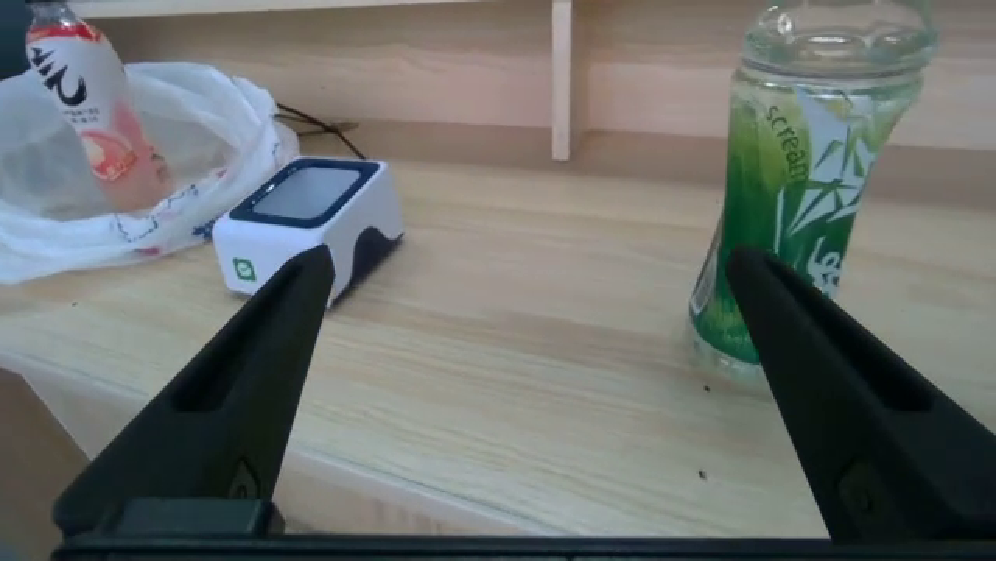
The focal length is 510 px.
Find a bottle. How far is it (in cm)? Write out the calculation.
Position in the image: (73, 61)
Edge pixels: (64, 118), (126, 82)
Size in the image = √((126 − 64)² + (118 − 82)²) = 72 px
Actual size ≈ 6.5 cm
Depth = focal length × actual size ÷ size in the image = 510 × 6.5 ÷ 72 = 46.0 cm
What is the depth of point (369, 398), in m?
0.301
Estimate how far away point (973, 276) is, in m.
0.335
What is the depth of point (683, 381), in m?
0.287
